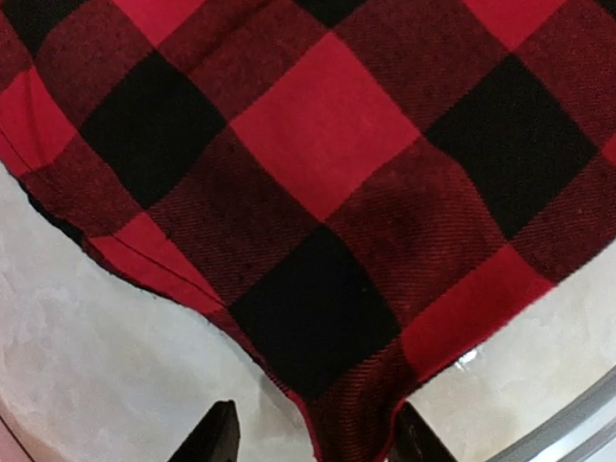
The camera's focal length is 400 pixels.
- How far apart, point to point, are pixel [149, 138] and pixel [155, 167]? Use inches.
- 0.4 inches
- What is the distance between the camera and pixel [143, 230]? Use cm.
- 11.8 centimetres
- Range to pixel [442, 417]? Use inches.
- 4.7 inches
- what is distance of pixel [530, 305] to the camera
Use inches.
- 4.4 inches
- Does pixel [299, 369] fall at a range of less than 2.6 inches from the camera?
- no
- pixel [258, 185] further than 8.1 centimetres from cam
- yes
